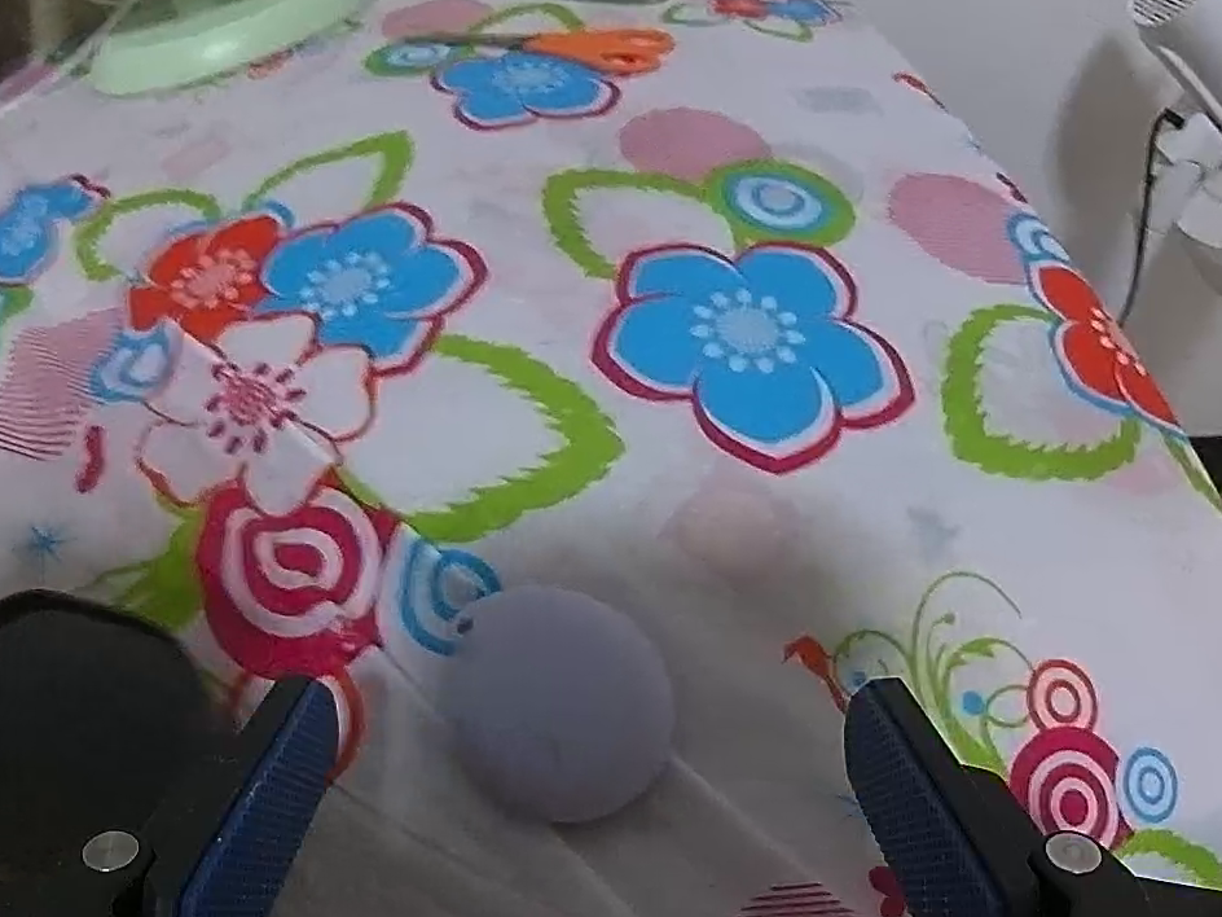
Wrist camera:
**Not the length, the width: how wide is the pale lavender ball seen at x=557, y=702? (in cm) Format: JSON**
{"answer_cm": 4.4}

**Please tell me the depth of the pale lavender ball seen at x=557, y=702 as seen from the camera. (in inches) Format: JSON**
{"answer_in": 5.6}

